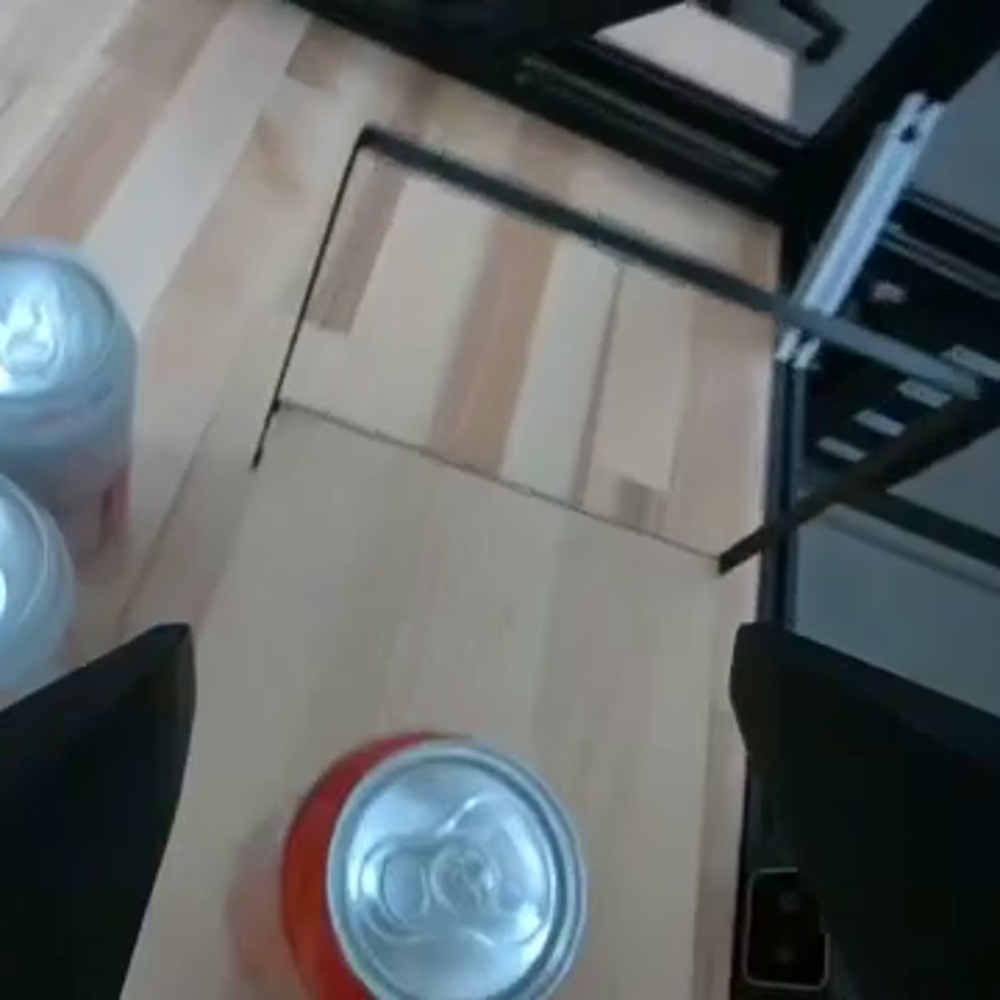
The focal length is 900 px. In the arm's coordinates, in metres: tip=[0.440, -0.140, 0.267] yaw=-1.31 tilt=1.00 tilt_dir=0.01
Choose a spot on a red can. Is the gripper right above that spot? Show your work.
Red can: at (431, 868)
Going straight down, the gripper lands at: (179, 945)
Offset right in the picture ≈ 0.037 m
Offset up in the picture ≈ 0.002 m
Picture right, in the arm's axes = (cos(yaw), sin(yaw)) = (cos(-1.31), sin(-1.31)) = (0.258, -0.966)
Picture up, in the arm's axes = (-sin(yaw), cos(yaw)) = (0.966, 0.258)
Move = offset right * picture right + offset up * picture up = 0.037 * (0.258, -0.966) + 0.002 * (0.966, 0.258) = (0.011, -0.035) m
Goal = tip + move = (0.440, -0.140) + (0.011, -0.035) = (0.451, -0.175) m
Length of the move = sqrt(0.011^2 + (-0.035)^2) = 0.037 m
Lined up (within 0.02 m)? 0.037 >= 0.02, so no
